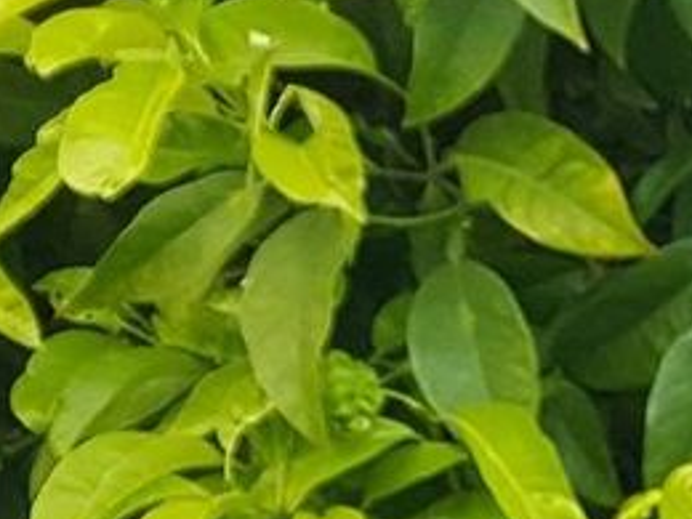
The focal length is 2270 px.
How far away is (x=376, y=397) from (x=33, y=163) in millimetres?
100

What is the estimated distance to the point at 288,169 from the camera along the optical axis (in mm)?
513

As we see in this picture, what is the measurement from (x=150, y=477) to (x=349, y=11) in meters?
0.16

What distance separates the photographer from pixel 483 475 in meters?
0.52

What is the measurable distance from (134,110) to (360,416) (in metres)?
0.09

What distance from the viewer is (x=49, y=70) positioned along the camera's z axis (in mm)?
527

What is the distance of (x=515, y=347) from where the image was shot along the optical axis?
0.56m

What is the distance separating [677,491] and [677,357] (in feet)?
0.18

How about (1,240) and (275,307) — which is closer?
(275,307)

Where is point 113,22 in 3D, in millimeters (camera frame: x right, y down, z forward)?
(-54, -55, 539)

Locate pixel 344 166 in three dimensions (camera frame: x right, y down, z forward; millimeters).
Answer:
(0, -21, 521)

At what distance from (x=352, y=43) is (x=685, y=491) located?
140 millimetres

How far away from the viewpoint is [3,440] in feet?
2.20

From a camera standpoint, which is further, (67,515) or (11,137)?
(11,137)

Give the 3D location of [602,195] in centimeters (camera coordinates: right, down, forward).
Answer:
(6, -2, 57)

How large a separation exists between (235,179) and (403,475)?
8cm

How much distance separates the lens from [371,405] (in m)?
0.55

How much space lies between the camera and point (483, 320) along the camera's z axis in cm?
56

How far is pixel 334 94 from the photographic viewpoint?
2.15 feet

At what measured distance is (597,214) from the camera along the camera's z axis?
57cm
